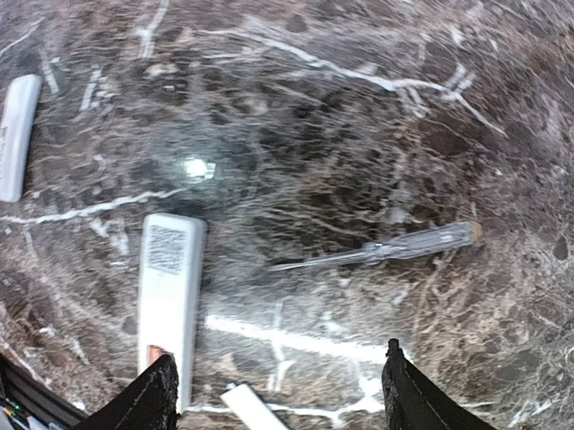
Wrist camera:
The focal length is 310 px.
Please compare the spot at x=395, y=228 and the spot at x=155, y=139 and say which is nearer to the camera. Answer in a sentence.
Of the spot at x=395, y=228 and the spot at x=155, y=139, the shallower in depth is the spot at x=395, y=228.

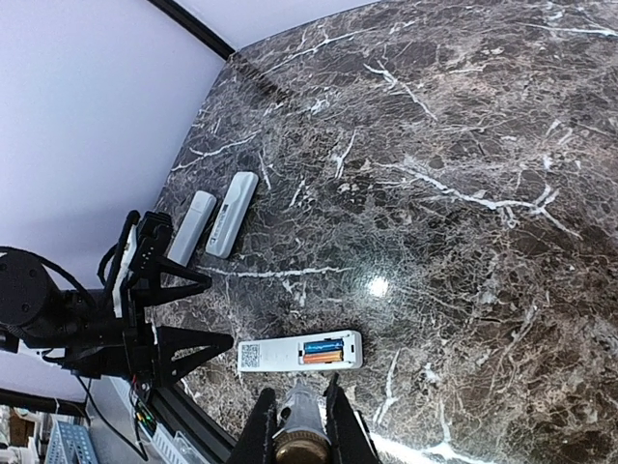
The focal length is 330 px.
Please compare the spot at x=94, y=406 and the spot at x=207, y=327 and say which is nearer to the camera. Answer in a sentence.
Of the spot at x=94, y=406 and the spot at x=207, y=327, the shallower in depth is the spot at x=207, y=327.

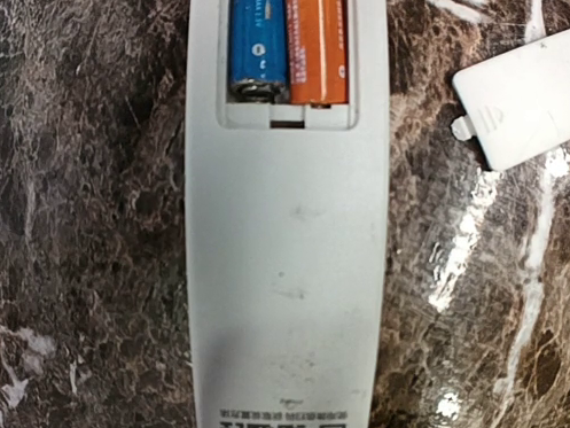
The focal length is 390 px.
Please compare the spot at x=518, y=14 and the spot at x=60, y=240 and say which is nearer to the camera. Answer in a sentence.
Of the spot at x=518, y=14 and the spot at x=60, y=240, the shallower in depth is the spot at x=518, y=14.

